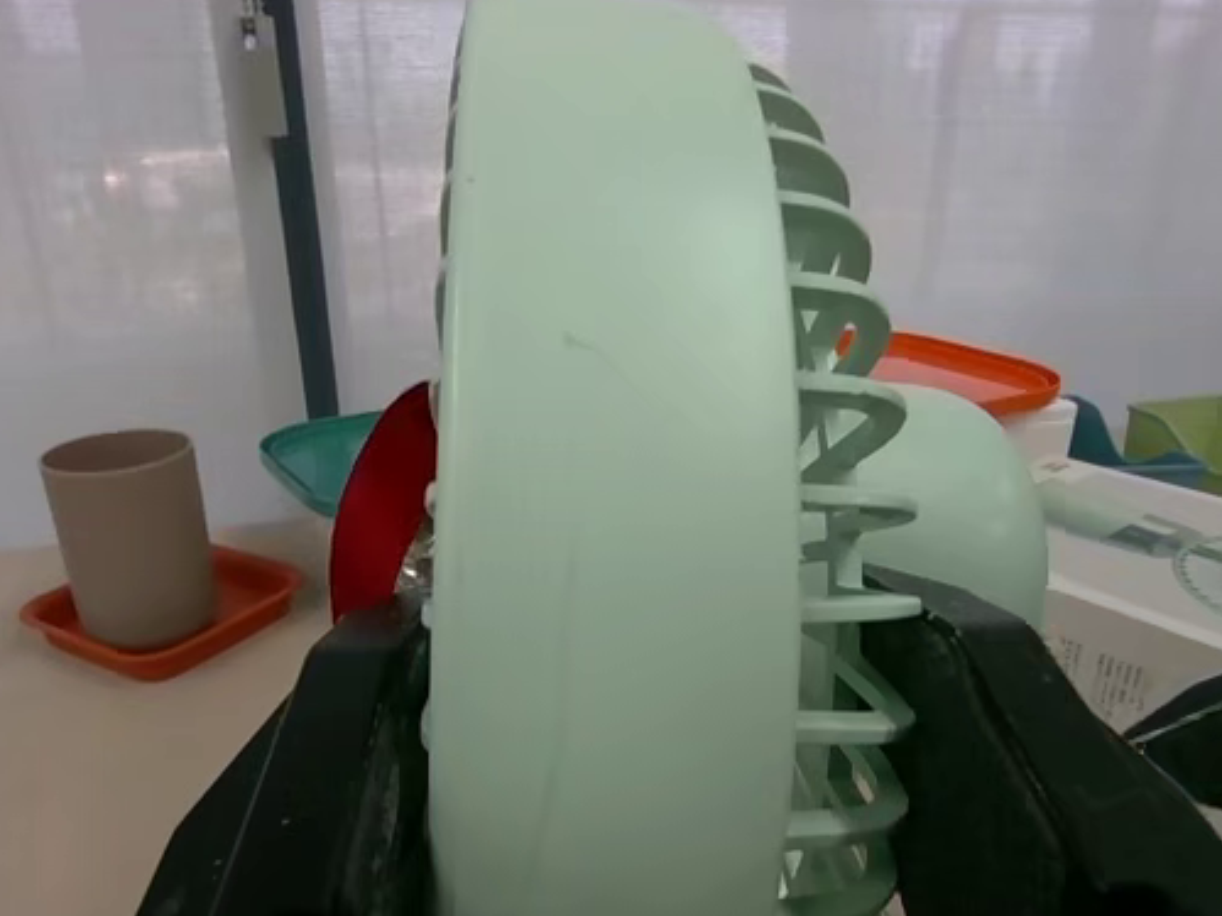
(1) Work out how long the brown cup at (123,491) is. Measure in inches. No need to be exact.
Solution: 5 inches
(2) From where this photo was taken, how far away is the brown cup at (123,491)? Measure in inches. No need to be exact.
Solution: 18 inches
